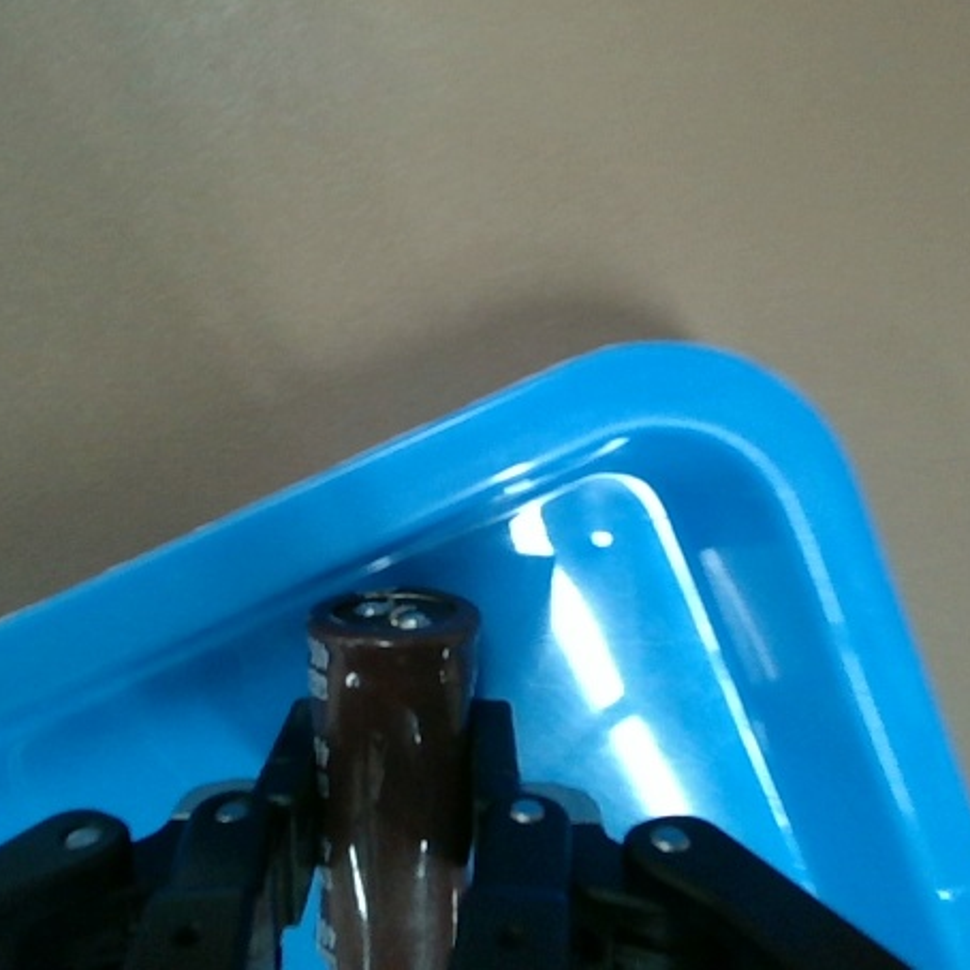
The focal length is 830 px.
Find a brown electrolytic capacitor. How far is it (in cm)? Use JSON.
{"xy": [394, 654], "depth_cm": 13.2}
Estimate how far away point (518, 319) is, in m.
0.16
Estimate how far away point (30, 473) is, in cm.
15.1
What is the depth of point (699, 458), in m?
0.14
